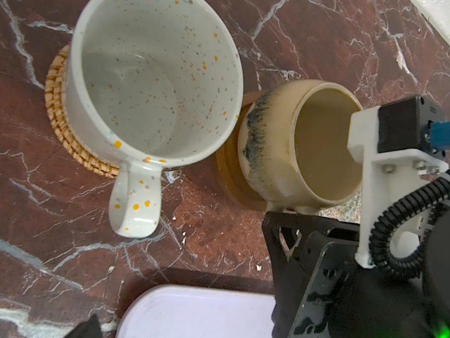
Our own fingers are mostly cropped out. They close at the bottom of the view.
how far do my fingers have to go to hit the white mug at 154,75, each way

left: 71 millimeters, up: 33 millimeters and forward: 180 millimeters

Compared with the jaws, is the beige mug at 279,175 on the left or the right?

right

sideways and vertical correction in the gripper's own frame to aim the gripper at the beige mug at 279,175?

right: 22 millimeters and down: 20 millimeters

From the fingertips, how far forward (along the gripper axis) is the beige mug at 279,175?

roughly 129 millimeters

